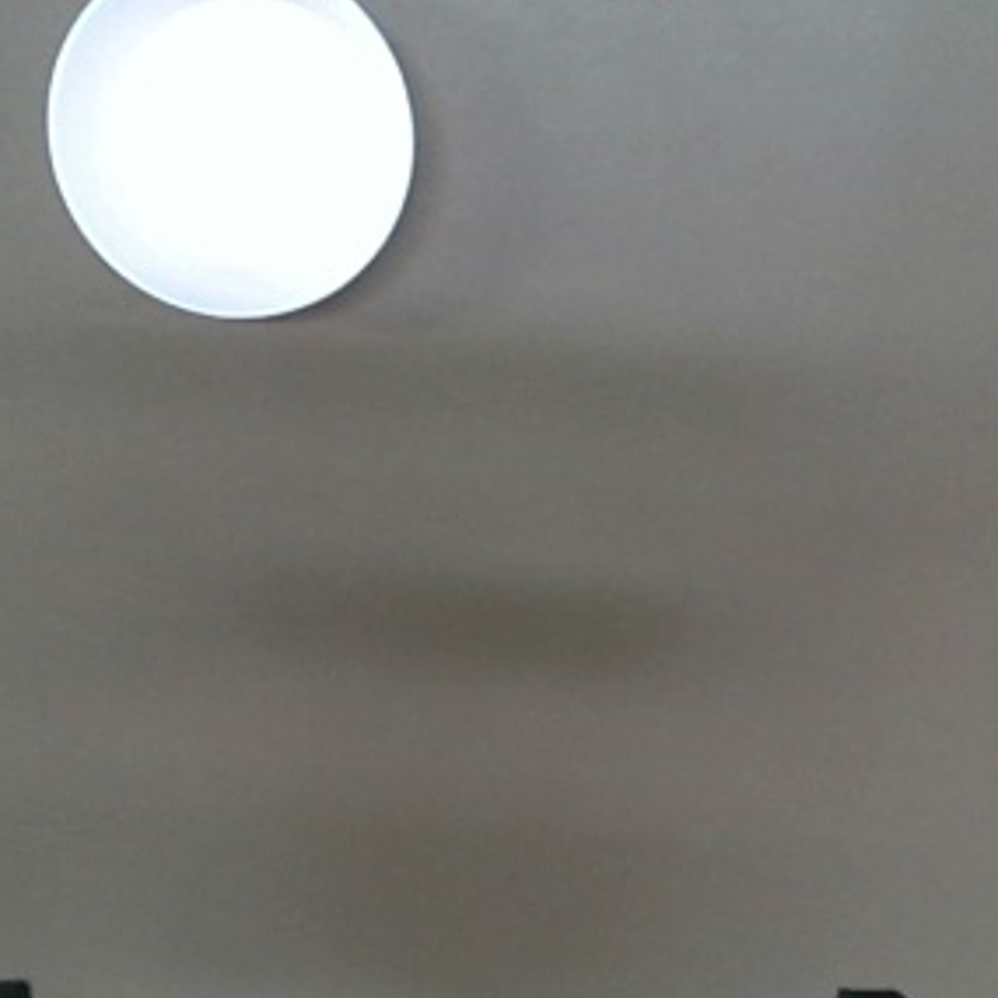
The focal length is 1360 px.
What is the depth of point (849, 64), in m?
0.481
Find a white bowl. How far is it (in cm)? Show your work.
Position in the image: (229, 117)
Edges: (50, 131), (411, 131)
Size in pixels = 411 - 50 = 361 px
Actual size ≈ 12.5 cm
Depth = focal length * actual size / size in pixels = 1360 * 12.5 / 361 = 47.1 cm
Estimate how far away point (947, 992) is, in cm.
59.7
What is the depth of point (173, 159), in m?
0.489
